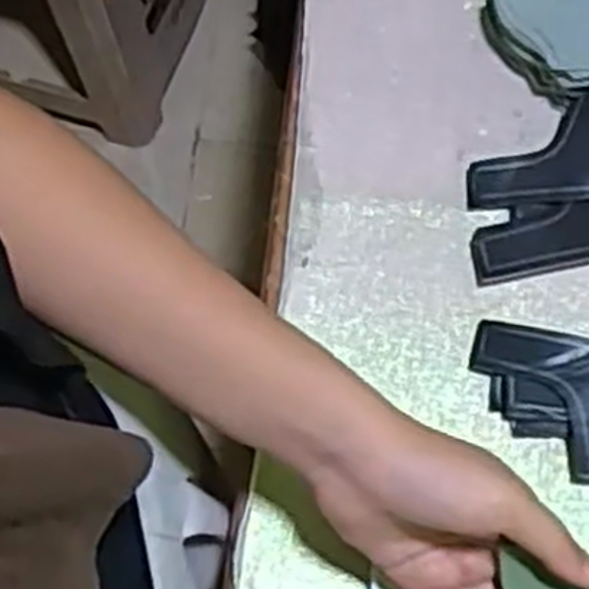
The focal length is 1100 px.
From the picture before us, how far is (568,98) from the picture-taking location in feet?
1.955

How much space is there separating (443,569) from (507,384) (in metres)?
0.112

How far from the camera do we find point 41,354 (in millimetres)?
410

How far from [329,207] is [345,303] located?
0.055 metres

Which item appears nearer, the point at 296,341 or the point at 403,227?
the point at 296,341

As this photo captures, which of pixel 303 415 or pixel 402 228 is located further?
pixel 402 228

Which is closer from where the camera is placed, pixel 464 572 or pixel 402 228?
pixel 464 572

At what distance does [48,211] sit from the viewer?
41.2cm

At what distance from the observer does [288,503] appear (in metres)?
0.524

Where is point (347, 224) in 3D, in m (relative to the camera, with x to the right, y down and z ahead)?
(0.028, -0.037, 0.583)

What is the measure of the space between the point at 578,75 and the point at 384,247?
13.5 centimetres

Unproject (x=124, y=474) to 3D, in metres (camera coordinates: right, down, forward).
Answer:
(-0.058, 0.061, 0.381)

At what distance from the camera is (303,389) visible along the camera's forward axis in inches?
16.93

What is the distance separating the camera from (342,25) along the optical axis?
0.618m

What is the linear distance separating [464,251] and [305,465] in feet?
0.603

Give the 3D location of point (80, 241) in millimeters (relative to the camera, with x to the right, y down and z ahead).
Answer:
(-80, -20, 415)

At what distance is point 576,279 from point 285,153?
16.8 centimetres

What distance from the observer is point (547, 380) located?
0.532m

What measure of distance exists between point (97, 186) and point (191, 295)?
5.4 cm

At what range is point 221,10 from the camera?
56.35 inches

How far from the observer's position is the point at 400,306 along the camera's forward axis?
569mm
